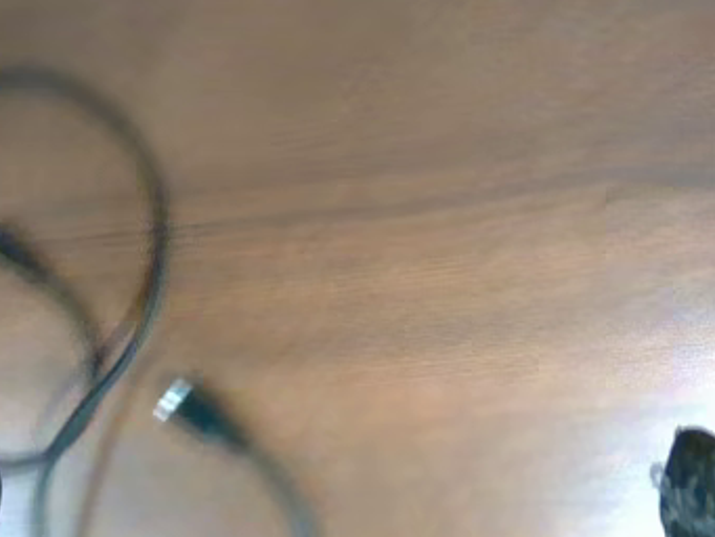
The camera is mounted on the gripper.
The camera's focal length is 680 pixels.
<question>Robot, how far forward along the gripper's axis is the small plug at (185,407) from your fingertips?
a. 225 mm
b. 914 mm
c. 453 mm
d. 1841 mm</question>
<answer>a</answer>
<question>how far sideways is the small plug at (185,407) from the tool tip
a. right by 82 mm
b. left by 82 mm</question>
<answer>b</answer>
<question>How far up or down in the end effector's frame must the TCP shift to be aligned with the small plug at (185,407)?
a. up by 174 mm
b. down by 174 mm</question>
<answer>b</answer>
